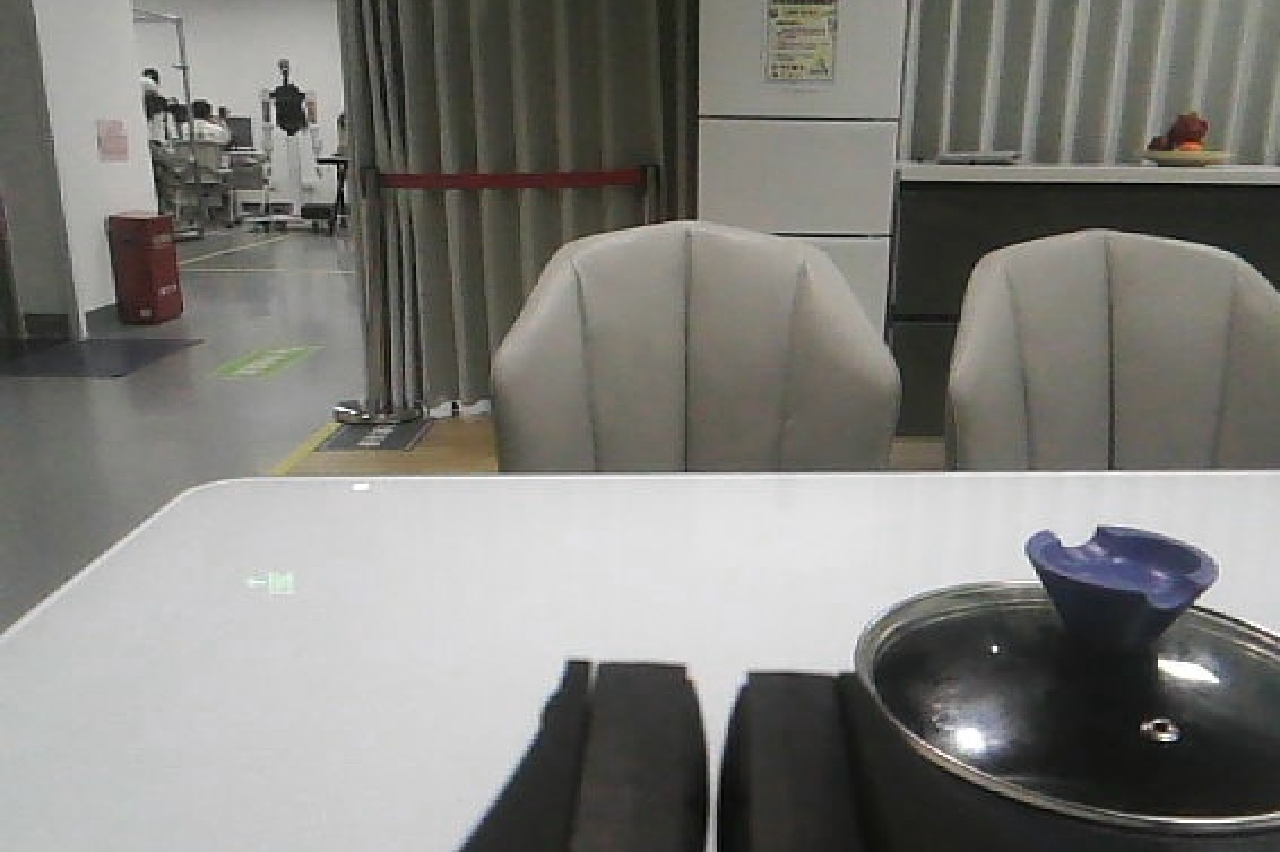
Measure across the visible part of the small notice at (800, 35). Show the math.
Actual size ≈ 18.0 cm
Edge pixels: (768, 34), (836, 37)
Size in pixels = √((836 − 768)² + (37 − 34)²) = 68 px
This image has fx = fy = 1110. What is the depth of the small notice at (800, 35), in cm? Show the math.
Depth = focal length × actual size / size in pixels = 1110 × 18.0 / 68 = 293.8 cm
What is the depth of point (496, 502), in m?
0.83
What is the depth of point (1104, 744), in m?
0.34
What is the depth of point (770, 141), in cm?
303.3
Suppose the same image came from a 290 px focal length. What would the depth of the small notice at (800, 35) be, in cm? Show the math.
Depth = focal length × actual size / size in pixels = 290 × 18.0 / 68 = 76.8 cm
